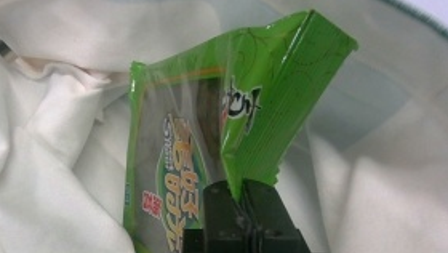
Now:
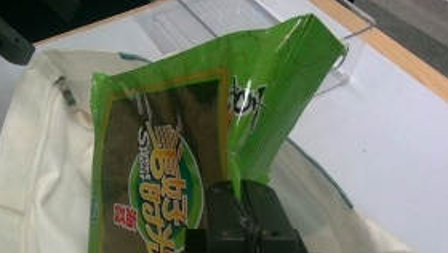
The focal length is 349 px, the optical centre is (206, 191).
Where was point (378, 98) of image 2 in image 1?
out of view
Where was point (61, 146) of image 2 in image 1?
[1, 108]
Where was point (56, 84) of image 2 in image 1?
out of view
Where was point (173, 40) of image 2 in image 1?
out of view
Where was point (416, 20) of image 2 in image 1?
out of view
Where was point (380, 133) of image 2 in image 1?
out of view
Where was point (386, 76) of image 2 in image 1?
out of view
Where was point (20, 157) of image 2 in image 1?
out of view
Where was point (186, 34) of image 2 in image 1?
out of view
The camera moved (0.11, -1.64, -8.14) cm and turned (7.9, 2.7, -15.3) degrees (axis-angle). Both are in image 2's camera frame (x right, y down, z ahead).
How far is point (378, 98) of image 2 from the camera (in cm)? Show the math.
Same point in image 1: out of view, so can't triangulate
Depth ≈ 40.4 cm
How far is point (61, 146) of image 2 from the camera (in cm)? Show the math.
Same point in image 1: (1, 108)
Lens distortion: small
Corrected for the turn = (1, 108) rotated by (-7.9, -2.7, 15.3) degrees = (9, 103)
Parallax in x = 9 - 61 = -52 px
Pixels from centre = 9 - 206 = -197 px
Depth = (focal length * move right - pixels from centre * move ahead) / parallax = (349 * 0.11 - (-197) * (-8.14)) / (-52) = (38.39 - 1603.58) / (-52) = -1565.19 / (-52) = 30.1 cm
